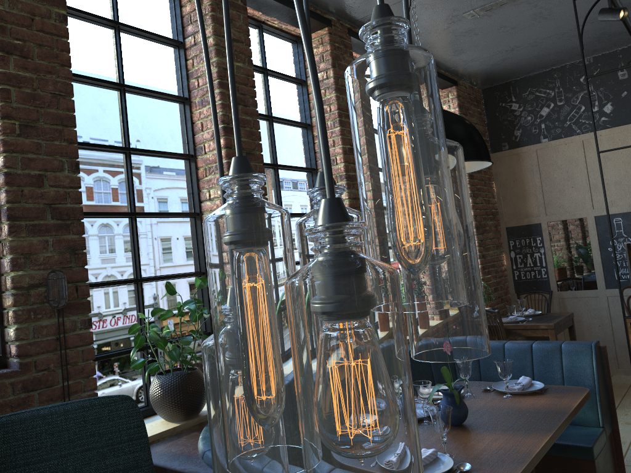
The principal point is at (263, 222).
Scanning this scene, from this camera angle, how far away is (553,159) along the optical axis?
5.95 metres

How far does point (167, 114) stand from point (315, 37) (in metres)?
1.57

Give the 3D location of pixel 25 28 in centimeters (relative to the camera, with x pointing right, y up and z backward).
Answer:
(-97, 79, -222)

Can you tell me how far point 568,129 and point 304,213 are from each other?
3.71 meters

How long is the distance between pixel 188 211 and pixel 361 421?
2.84 meters

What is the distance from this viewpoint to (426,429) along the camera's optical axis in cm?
253

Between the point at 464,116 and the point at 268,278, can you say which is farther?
the point at 464,116

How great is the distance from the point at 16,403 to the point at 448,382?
187 cm

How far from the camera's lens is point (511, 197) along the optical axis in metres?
6.24

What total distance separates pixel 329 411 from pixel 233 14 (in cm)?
318

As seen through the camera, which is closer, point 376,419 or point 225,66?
point 376,419

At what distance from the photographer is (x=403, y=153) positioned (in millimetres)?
434

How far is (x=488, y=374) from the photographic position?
141 inches

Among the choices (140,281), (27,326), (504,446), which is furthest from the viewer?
(140,281)

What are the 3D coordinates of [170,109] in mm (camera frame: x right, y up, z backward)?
(-540, 651, -3123)

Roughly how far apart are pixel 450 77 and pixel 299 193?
280 cm

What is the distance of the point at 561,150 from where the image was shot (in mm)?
5900

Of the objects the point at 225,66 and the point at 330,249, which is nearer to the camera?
the point at 330,249

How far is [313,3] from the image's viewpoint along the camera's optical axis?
153 inches

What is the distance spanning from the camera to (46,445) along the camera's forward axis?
5.92 feet

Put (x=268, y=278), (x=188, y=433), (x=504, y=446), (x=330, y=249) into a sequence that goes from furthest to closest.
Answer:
(x=188, y=433) > (x=504, y=446) > (x=268, y=278) > (x=330, y=249)

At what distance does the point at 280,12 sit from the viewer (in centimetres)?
371

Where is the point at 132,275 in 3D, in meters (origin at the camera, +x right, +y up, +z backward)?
(-0.67, -0.27, -2.78)
